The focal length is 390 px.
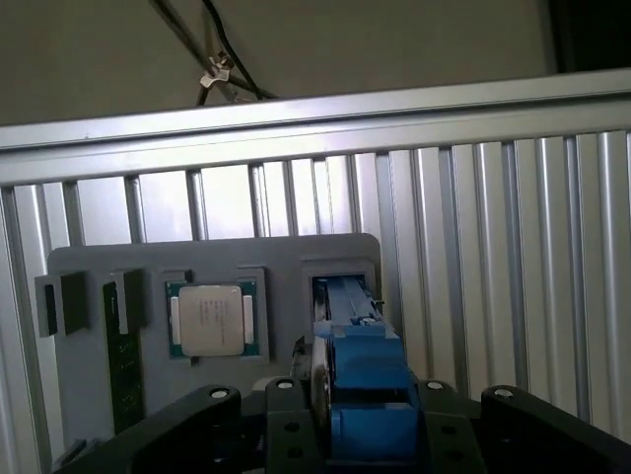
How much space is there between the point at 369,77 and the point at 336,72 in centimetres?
8.3

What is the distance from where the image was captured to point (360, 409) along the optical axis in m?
0.092

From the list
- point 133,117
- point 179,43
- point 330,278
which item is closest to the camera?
point 330,278

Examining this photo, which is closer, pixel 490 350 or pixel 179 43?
pixel 490 350

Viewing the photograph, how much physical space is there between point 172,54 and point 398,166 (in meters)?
0.954

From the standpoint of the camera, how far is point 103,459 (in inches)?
2.80

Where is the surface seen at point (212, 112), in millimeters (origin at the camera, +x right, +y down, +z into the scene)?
(-65, -79, 239)

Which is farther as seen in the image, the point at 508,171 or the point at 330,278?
the point at 508,171

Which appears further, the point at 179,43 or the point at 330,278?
the point at 179,43

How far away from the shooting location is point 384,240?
246 millimetres

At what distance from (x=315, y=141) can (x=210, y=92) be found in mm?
679

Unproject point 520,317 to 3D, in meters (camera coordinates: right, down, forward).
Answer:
(0.132, 0.051, 0.250)

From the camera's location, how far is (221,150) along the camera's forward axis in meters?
0.241

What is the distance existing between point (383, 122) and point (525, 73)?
940 mm

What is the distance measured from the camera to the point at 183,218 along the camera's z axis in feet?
0.800

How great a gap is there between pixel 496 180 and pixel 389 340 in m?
0.175

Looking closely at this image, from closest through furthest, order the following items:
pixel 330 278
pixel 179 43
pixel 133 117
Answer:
pixel 330 278, pixel 133 117, pixel 179 43

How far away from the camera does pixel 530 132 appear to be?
24.3 cm

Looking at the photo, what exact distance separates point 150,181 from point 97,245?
5.3cm

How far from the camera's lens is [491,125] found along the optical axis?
9.56 inches

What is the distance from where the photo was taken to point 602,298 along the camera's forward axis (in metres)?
0.249

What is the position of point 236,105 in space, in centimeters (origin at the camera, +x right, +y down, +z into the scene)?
(-5.1, -8.3, 23.9)

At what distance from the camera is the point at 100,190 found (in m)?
0.243
